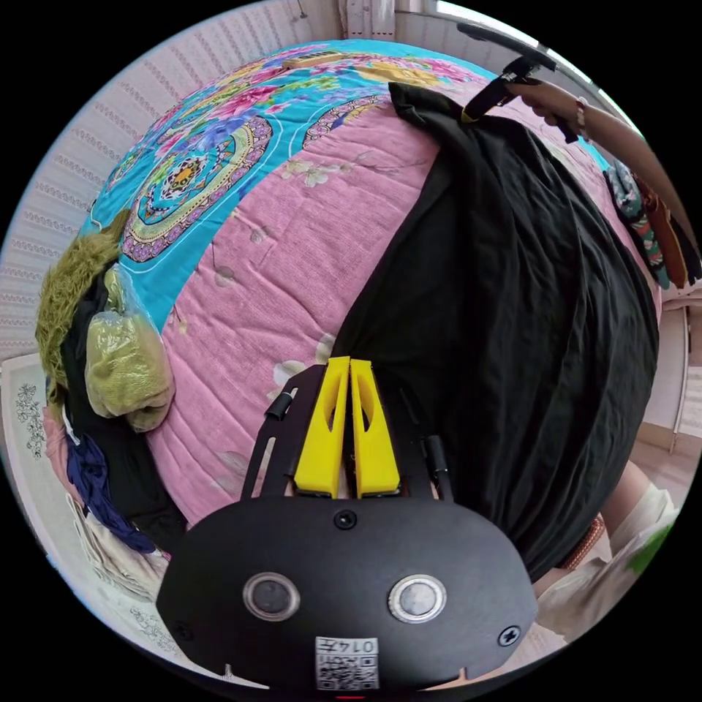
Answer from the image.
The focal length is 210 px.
For this image, determine the depth of point (x=336, y=259). Use cm.

18.9 centimeters

Point (x=180, y=316) to point (x=223, y=458), how far, in cm?

18.3 centimeters

Work out how far point (x=289, y=343) is from point (x=336, y=259). Use cm.

9.4 centimeters

For this image, determine the depth of point (x=264, y=352). Use cm.

19.5 centimeters

How much distance separates the camera from point (x=344, y=310), in cm?

18.9 centimeters

Camera-to-point (x=180, y=316) range, in cm?

20.0 centimeters

